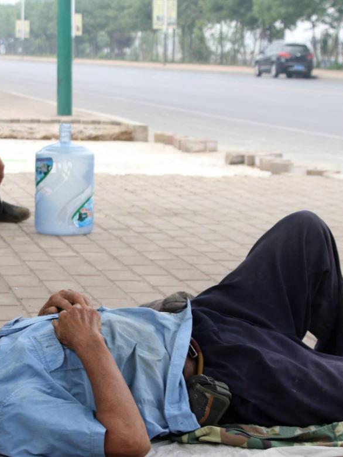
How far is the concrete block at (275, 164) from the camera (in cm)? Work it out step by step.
Edges: (258, 164), (293, 166)
Real size ≈ 38.8 cm
Size in pixels = sqrt((293 - 258)^2 + (166 - 164)^2) = 35 px
Focal length ≈ 910 px
Depth = focal length * real size / size in pixels = 910 * 38.8 / 35 = 1008.8 cm
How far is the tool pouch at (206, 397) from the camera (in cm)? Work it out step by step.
Edges: (203, 374), (203, 426)
Real size ≈ 15.4 cm
Size in pixels = 426 - 374 = 52 px
Depth = focal length * real size / size in pixels = 910 * 15.4 / 52 = 269.5 cm
